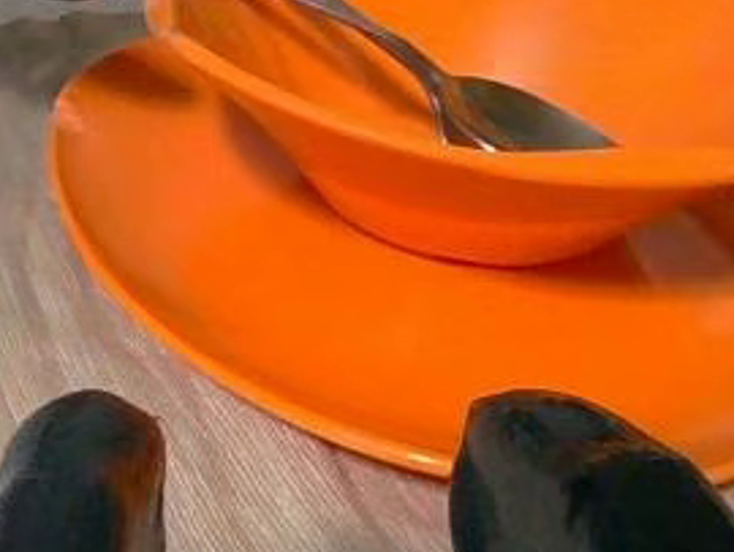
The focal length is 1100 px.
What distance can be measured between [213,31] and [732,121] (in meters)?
0.142

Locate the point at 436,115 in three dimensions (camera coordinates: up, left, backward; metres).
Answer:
(0.045, -0.019, -0.319)

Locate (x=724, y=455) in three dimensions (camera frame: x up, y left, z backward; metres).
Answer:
(-0.037, -0.071, -0.227)

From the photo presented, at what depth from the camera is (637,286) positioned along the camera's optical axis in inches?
11.19

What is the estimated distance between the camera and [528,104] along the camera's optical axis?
306mm

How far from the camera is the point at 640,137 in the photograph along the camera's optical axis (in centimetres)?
32.9

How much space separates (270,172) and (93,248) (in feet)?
0.217

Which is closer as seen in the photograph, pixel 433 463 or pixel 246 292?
pixel 433 463

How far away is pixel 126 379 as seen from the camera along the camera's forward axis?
236 mm

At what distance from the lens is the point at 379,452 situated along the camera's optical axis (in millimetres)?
207

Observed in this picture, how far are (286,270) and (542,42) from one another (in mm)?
128

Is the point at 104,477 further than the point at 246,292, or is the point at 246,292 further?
the point at 246,292

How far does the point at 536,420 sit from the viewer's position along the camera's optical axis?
9.3 centimetres

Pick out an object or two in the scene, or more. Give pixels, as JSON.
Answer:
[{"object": "plate", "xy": [455, 384]}]

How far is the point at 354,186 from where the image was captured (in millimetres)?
265

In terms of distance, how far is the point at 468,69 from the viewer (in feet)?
1.144

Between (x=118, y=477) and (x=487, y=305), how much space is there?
0.649ft
